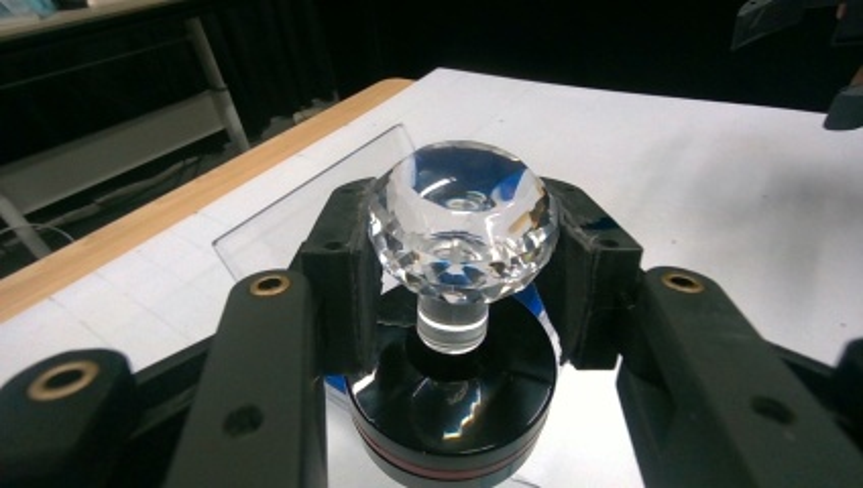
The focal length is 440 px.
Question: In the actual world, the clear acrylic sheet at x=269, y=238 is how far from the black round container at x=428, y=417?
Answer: 144 millimetres.

